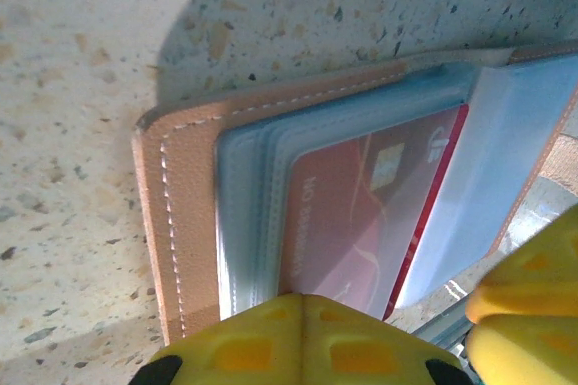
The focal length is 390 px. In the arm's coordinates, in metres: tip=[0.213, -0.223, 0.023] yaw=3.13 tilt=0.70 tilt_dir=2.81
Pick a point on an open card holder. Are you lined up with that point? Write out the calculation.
Open card holder: at (182, 205)
Going straight down, the gripper lands at: (267, 276)
Offset right in the picture ~ -0.017 m
Offset up in the picture ~ 0.038 m
Picture right, in the arm's axes = (cos(yaw), sin(yaw)) = (cos(3.13), sin(3.13)) = (-1.000, 0.012)
Picture up, in the arm's axes = (-sin(yaw), cos(yaw)) = (-0.012, -1.000)
Move = offset right * picture right + offset up * picture up = -0.017 * (-1.000, 0.012) + 0.038 * (-0.012, -1.000) = (0.017, -0.038) m
New position = tip + move = (0.213, -0.223) + (0.017, -0.038) = (0.230, -0.261) m
Distance to move = sqrt(0.017**2 + (-0.038)**2) = 0.042 m
Lined up (within 0.02 m)? 0.042 >= 0.02, so no
